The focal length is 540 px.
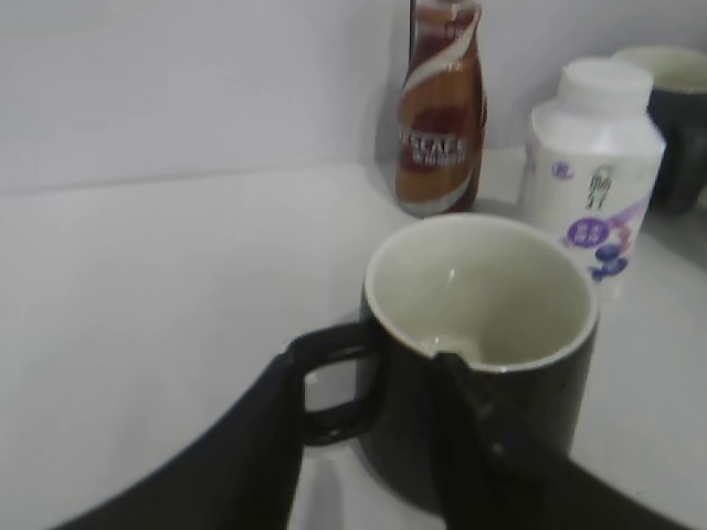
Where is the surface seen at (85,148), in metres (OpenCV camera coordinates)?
(-0.193, -0.071, 0.394)

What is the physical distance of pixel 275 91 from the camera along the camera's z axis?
38.9 centimetres

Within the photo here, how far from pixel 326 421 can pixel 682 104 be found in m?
0.28

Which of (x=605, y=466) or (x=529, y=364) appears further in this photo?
(x=605, y=466)

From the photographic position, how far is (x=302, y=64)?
381 mm

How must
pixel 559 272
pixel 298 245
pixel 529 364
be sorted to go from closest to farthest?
pixel 529 364, pixel 559 272, pixel 298 245

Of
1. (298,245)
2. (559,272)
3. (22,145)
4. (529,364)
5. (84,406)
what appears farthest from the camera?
(22,145)

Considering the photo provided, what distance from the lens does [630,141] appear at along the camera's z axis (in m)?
0.25

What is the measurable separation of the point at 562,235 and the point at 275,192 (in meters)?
0.21

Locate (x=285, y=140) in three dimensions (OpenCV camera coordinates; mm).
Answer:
(-52, -81, 413)

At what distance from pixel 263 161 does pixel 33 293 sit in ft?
0.59

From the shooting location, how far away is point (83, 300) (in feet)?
1.03

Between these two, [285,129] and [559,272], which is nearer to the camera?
[559,272]

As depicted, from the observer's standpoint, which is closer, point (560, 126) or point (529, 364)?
point (529, 364)

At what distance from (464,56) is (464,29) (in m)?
0.01

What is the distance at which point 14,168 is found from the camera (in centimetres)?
39.5

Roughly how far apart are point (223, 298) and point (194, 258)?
0.04 metres

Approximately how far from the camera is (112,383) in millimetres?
266

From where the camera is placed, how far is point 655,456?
0.23m

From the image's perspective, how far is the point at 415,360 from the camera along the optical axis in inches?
6.76

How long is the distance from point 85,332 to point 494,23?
1.091ft

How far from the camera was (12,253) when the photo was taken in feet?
1.15

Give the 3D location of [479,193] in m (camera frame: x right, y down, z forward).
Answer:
(0.092, -0.038, 0.394)
